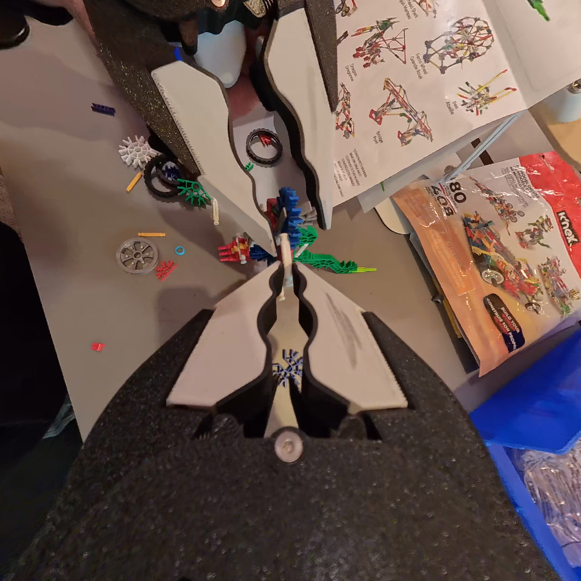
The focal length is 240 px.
**Question:** Give the depth of the grey hub at (136, 255) relative to the camera. In inches, please. Leave out the unit.
**Answer:** 9.9

**Question:** Would you say the surface at (533, 390) or the blue gear at (289, 210) is farther from the camera?
**Answer:** surface at (533, 390)

**Question:** Q: distance between the grey hub at (136, 255) and the surface at (129, 263) (inches)? Leave out the unit.
**Answer:** 0.4

**Question:** What's the distance from my viewpoint to the surface at (345, 257) (inches)? Leave out the unit.
**Answer:** 11.6

**Question:** Compute the depth of the white connector at (136, 151) in camera coordinates. In inches, please. Leave out the unit.
**Answer:** 10.7

**Question:** Looking at this photo, what's the depth of the white rod at (285, 250) (inches)? Leave out the unit.
**Answer:** 5.9

**Question:** Taking the yellow rod at (151, 234) as the closer one, how much farther is the surface at (37, 513) (inches)? Leave out the unit.
**Answer:** 8.5

